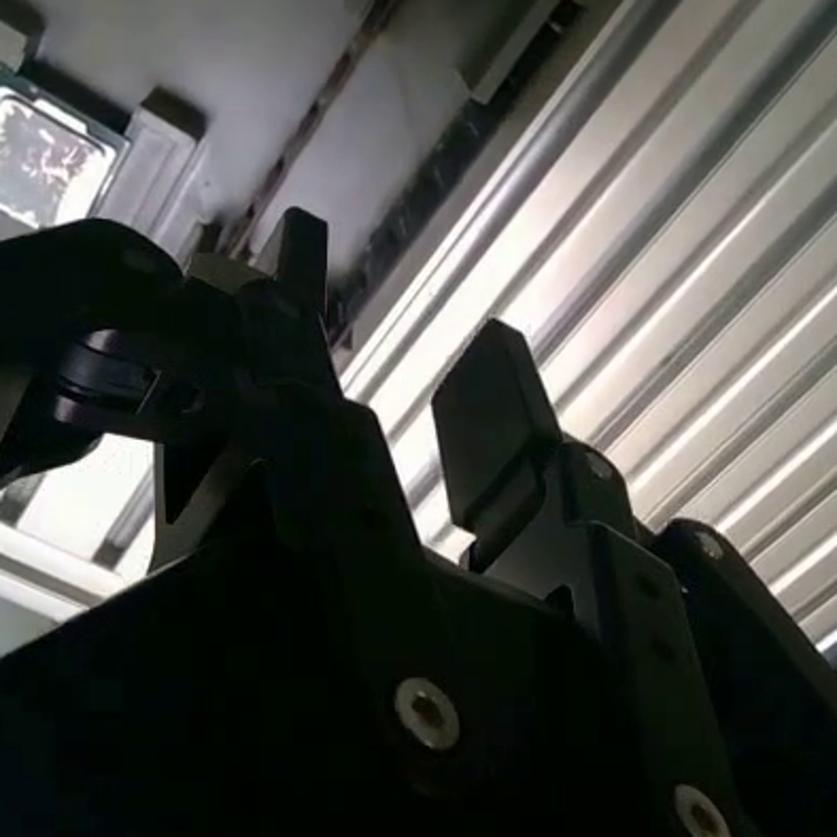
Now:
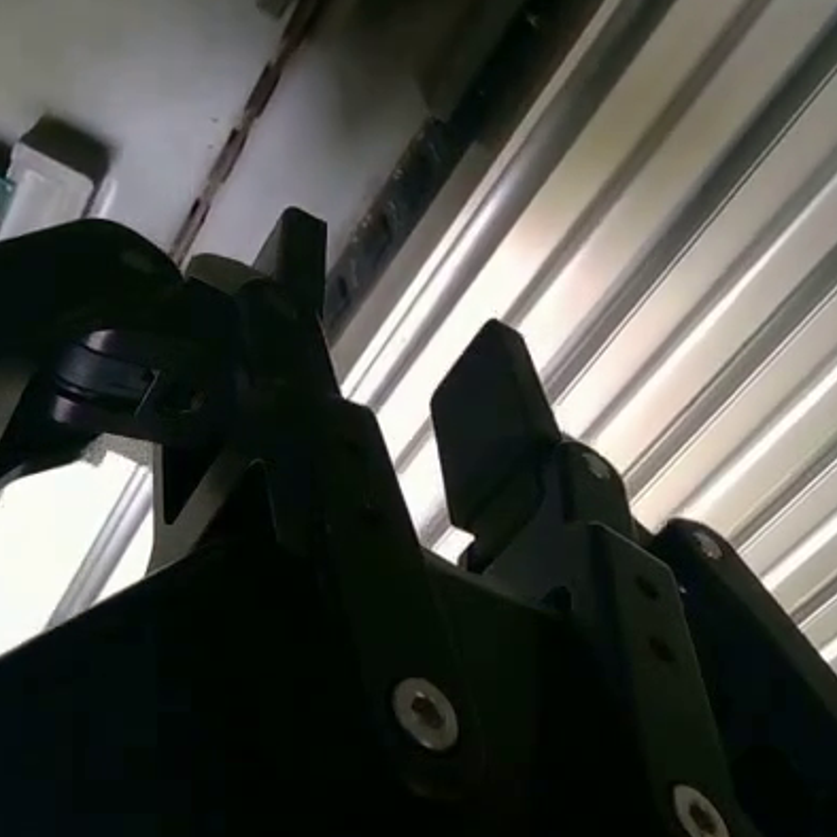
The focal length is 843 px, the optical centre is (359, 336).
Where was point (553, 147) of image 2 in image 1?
[566, 131]
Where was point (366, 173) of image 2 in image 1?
[415, 144]
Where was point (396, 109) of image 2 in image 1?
[445, 91]
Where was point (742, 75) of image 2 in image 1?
[721, 79]
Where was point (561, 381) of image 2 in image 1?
[564, 329]
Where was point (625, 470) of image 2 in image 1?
[614, 410]
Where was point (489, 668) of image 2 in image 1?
on the gripper
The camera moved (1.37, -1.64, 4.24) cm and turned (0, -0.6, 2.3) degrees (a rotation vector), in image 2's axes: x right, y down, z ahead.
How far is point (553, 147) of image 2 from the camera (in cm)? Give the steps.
In image 1: (566, 131)
Lens distortion: small
Without the rotation = (566, 131) rotated by (0, 0.6, -2.3) degrees = (567, 122)
Disparity in y = 122 - 147 = -25 px
Pixels from centre = 122 - 336 = -214 px
Depth = (focal length · move down - pixels from centre · move ahead) / disparity = (843 · (-1.64) - (-214) · 4.24) / (-25) = (-1382.52 - (-907.36)) / (-25) = -475.16 / (-25) = 19.0 cm
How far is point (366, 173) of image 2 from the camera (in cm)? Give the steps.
In image 1: (415, 144)
Lens distortion: small
Without the rotation = (415, 144) rotated by (0, 0.6, -2.3) degrees = (416, 142)
Disparity in x = 416 - 366 = 50 px
Pixels from centre = 416 - 359 = 57 px
Depth = (focal length · move right - pixels from centre · move ahead) / disparity = (843 · 1.37 - 57 · 4.24) / 50 = (1154.91 - 241.68) / 50 = 913.23 / 50 = 18.3 cm
